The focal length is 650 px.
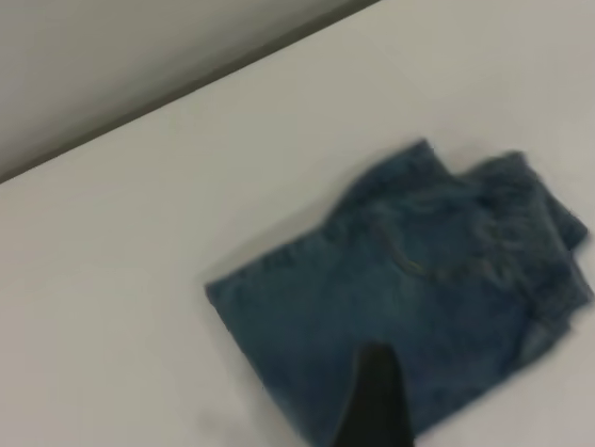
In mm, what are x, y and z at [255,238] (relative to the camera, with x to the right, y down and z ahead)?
(-34, 12, 525)

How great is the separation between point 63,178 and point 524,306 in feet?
1.255

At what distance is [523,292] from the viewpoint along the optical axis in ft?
1.563

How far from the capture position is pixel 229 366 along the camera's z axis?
495 millimetres

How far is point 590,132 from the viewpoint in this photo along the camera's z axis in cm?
53.0

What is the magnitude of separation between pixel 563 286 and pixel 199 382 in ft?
0.908

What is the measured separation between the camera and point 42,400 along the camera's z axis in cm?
49.1

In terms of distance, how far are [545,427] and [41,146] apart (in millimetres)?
477

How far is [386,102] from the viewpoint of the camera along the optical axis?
55.4cm

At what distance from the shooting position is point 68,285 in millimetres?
523

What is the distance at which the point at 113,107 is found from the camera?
59.5 cm

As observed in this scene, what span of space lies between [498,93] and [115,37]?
31.2 centimetres

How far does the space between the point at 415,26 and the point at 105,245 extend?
324 millimetres

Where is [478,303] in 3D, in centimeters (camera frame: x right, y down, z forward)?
(13.2, 5.9, 47.5)

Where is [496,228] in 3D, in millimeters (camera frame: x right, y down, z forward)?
(149, 4, 489)

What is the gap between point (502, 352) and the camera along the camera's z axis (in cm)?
47.1

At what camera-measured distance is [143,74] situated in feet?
1.883

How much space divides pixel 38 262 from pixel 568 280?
40.8 cm
